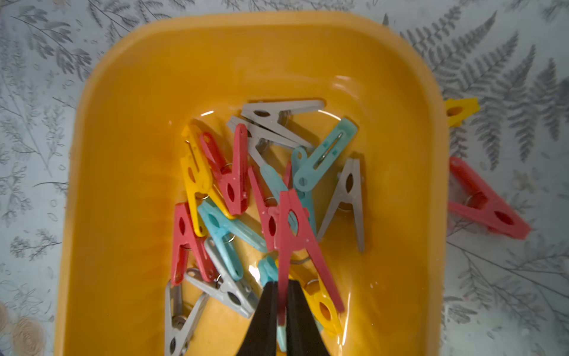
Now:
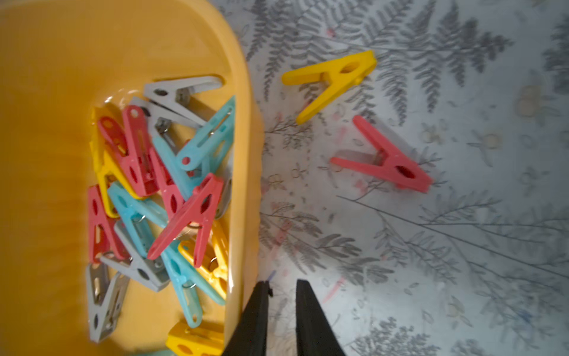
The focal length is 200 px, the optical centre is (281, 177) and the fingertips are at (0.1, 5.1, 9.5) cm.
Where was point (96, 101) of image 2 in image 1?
[187, 119]
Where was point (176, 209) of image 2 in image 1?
[274, 231]
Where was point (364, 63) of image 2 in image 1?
[468, 109]
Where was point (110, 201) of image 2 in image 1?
[200, 219]
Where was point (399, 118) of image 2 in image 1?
[491, 163]
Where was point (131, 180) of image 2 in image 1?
[227, 198]
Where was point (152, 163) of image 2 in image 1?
[249, 183]
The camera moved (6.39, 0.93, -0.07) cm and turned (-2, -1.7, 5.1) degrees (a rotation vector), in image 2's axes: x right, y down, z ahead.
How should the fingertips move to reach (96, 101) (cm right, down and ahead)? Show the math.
Match in image 1: (187, 119)
Lens distortion: small
With the camera's turn undone = (187, 119) rotated by (2, 1.7, -5.1) degrees = (188, 121)
Parallax in x = 188 - 96 = 92 px
Pixels from centre = 188 - 281 = -93 px
Depth = (focal length * move right - pixels from centre * move ahead) / parallax = (200 * 6.39 - (-93) * (-0.07)) / 92 = (1278 - 6.51) / 92 = 1271.49 / 92 = 13.8 cm
Right of the camera ~ -12.8 cm
Down from the camera ~ -4.9 cm
From the fingertips = (right, down, depth) - fingertips = (-12.8, -4.9, 13.8) - (0.1, 5.1, 9.5) = (-12.9, -10.0, 4.3) cm
Between the fingers? no
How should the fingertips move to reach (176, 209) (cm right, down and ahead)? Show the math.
Match in image 1: (274, 231)
Lens distortion: small
With the camera's turn undone = (274, 231) rotated by (2, 1.7, -5.1) degrees = (284, 224)
Parallax in x = 284 - 176 = 108 px
Pixels from centre = 284 - 281 = 3 px
Depth = (focal length * move right - pixels from centre * move ahead) / parallax = (200 * 6.39 - 3 * (-0.07)) / 108 = (1278 - (-0.21)) / 108 = 1278.21 / 108 = 11.8 cm
Right of the camera = (x - centre x) * depth / focal length = (176 - 281) * 11.8 / 200 = -6.2 cm
Down from the camera = (y - centre y) * depth / focal length = (209 - 177) * 11.8 / 200 = 1.9 cm
From the fingertips = (right, down, depth) - fingertips = (-6.2, 1.9, 11.8) - (0.1, 5.1, 9.5) = (-6.3, -3.2, 2.3) cm
Between the fingers? no
